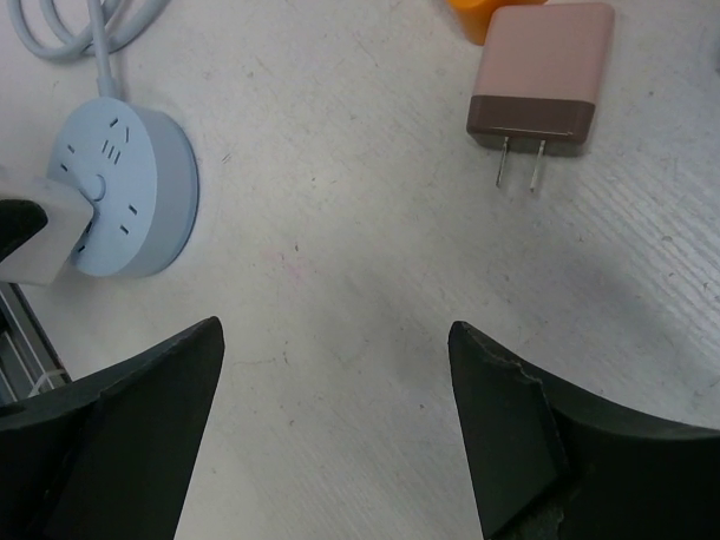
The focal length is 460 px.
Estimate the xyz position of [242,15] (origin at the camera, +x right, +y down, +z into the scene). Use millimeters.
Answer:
(-62, -135, 245)

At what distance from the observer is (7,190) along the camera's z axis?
0.698ft

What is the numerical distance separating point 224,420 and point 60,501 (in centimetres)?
19.8

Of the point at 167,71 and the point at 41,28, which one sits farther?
the point at 41,28

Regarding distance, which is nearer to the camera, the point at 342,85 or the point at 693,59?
the point at 693,59

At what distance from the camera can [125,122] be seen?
0.805 ft

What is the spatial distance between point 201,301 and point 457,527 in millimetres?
176

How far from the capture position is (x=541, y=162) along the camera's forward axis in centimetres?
18.0

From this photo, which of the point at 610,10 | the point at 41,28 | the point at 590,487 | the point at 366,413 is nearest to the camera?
the point at 590,487

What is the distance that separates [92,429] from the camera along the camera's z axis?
7.5cm

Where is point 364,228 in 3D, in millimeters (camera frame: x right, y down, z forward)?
(2, -19, 215)

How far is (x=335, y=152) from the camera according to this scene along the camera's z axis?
0.221 meters

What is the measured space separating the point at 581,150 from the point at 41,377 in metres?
0.386

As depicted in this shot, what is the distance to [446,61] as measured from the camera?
196mm

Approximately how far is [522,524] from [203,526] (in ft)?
0.796

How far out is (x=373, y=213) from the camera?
21.3 cm

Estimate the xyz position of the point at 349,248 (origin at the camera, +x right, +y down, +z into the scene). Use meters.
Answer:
(-0.005, -0.010, 0.218)

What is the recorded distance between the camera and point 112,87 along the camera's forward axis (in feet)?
0.900

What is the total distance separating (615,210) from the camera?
6.65 inches

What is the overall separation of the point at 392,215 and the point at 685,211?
0.359 ft

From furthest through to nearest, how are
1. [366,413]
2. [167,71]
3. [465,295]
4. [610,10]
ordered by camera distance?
[167,71] > [366,413] > [465,295] > [610,10]

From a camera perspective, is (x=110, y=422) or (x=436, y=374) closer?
(x=110, y=422)

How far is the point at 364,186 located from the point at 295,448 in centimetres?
13.6
